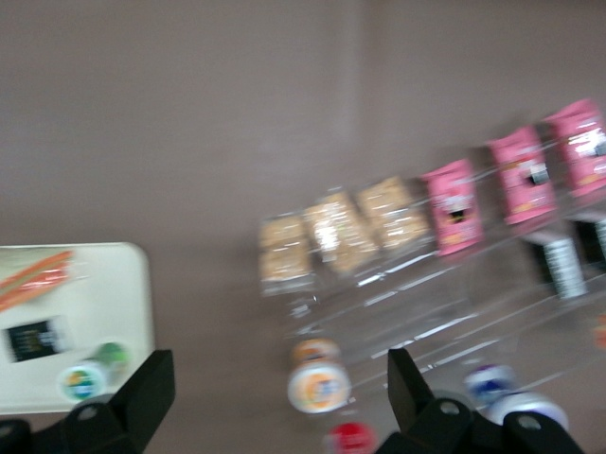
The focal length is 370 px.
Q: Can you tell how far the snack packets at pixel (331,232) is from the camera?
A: 52.6 centimeters.
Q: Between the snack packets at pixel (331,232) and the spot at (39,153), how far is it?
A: 45.3 centimeters.
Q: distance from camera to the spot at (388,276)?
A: 56.8 centimeters.
